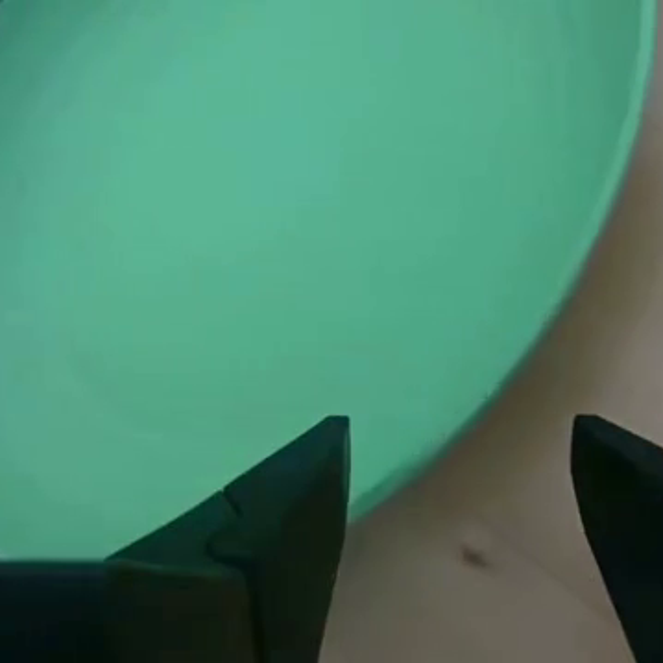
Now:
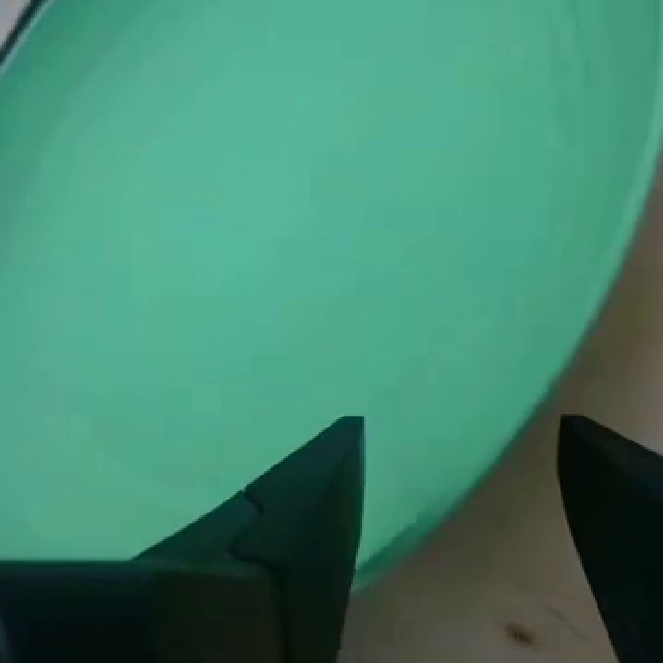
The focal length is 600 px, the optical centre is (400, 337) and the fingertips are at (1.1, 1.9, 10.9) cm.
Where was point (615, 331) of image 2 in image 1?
[582, 309]
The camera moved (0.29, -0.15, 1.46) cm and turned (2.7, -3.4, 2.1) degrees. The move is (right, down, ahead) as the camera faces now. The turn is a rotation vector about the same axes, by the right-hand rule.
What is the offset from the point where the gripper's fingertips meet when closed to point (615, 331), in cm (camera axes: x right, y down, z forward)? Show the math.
Same point in image 1: (582, 309)
Lens distortion: too large to triangulate
Estimated depth ~ 10.7 cm
Right of the camera = (x - centre x) * depth / focal length = (615 - 400) * 10.7 / 600 = 3.8 cm
Down from the camera = (y - centre y) * depth / focal length = (331 - 337) * 10.7 / 600 = -0.1 cm
From the fingertips = (right, down, depth) - fingertips = (3.8, -0.1, 10.7) - (1.1, 1.9, 10.9) = (2.7, -2.0, -0.2) cm
Between the fingers? no
